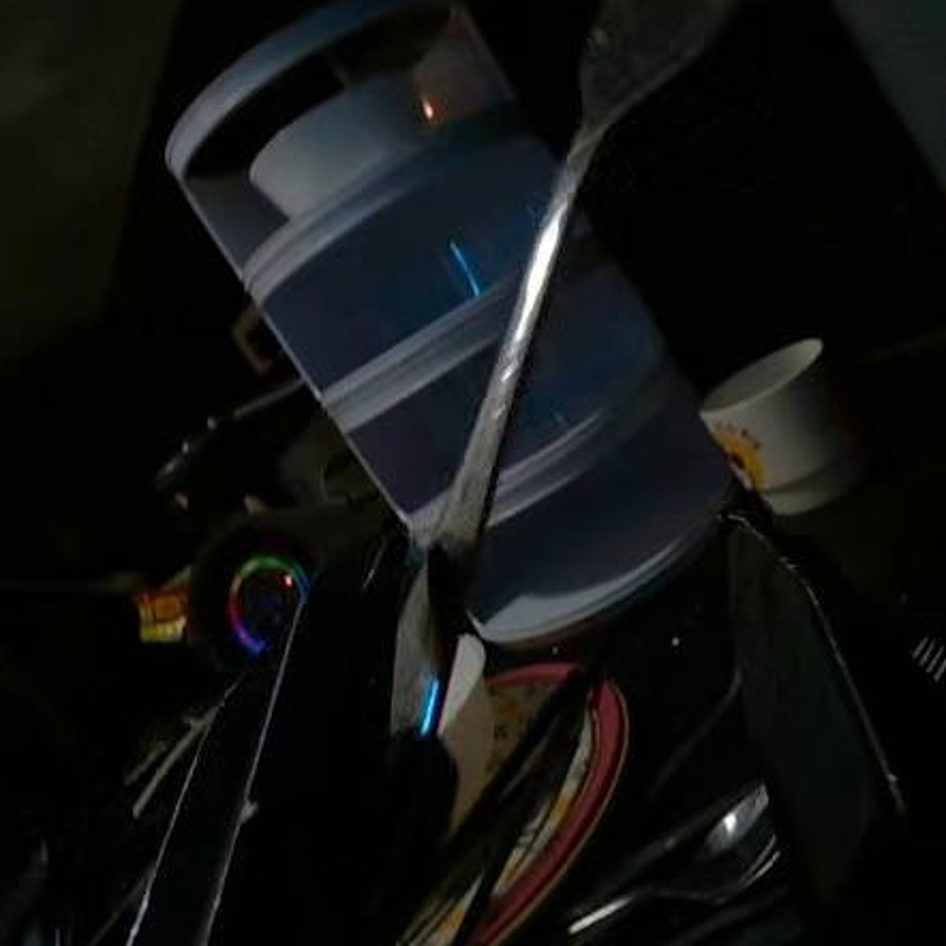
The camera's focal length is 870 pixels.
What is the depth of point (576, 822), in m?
0.35
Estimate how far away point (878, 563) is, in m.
0.42
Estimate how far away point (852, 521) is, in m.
0.48
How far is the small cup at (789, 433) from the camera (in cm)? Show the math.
Real size ≈ 7.1 cm
Edges: (732, 462), (843, 406)
Size in pixels = √((843 − 732)² + (462 − 406)²) = 124 px
Depth = focal length × real size / size in pixels = 870 × 7.1 / 124 = 49.8 cm
